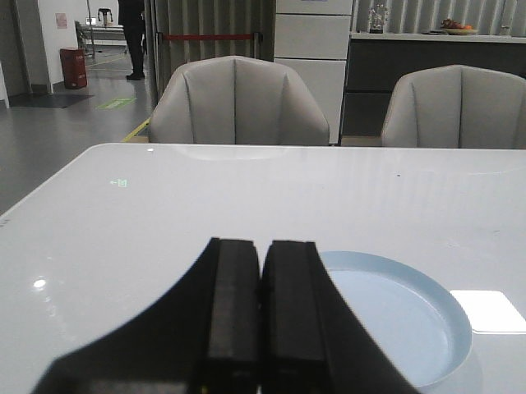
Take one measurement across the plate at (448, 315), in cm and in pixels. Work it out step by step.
Actual span ≈ 15.3 cm
Opposite edges: (362, 252), (454, 369)
Apparent span = √((454 - 362)² + (369 - 252)²) = 149 px
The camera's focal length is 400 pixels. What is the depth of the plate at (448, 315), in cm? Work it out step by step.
Distance = focal length × actual span / apparent span = 400 × 15.3 / 149 = 41.1 cm
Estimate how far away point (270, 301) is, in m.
0.086
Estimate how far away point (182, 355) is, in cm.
6.6
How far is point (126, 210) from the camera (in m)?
0.595
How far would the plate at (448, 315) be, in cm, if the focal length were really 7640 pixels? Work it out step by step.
Distance = focal length × actual span / apparent span = 7640 × 15.3 / 149 = 784.5 cm
